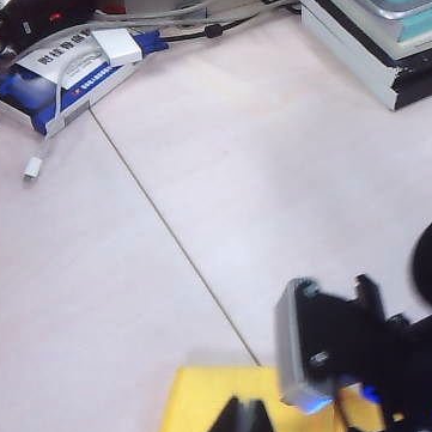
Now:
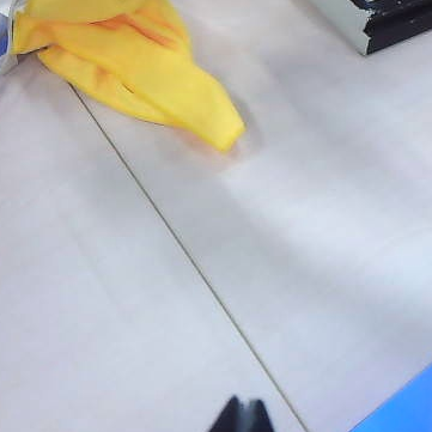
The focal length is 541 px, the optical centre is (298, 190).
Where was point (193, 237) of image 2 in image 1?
[226, 291]
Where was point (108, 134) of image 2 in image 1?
[146, 191]
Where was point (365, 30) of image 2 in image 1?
[393, 87]
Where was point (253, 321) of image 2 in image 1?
hidden
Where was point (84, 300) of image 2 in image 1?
[121, 355]
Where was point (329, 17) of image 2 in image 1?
[357, 74]
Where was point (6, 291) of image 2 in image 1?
[49, 345]
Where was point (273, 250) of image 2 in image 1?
hidden
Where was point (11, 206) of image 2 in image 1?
[55, 262]
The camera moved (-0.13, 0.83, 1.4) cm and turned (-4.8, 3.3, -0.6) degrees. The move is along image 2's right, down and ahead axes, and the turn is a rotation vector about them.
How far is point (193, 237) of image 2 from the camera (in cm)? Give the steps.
Same point in image 1: (226, 291)
Lens distortion: small
Without the rotation = (226, 291) rotated by (4.8, -3.3, 0.6) degrees = (194, 245)
Shift in y = 245 - 237 = 8 px, too small to triangulate
Depth by eye: about 49.7 cm
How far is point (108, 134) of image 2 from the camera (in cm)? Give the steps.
Same point in image 1: (146, 191)
Lens distortion: small
Without the rotation = (146, 191) rotated by (4.8, -3.3, 0.6) degrees = (111, 143)
Shift in y = 143 - 134 = 9 px, too small to triangulate
Depth by eye: about 54.3 cm
